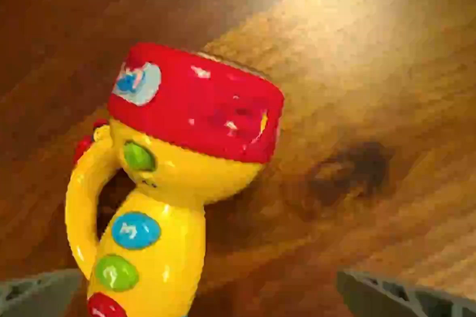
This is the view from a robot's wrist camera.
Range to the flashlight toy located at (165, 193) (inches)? 6.6 inches
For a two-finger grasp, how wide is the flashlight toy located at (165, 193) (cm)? 7.6 centimetres
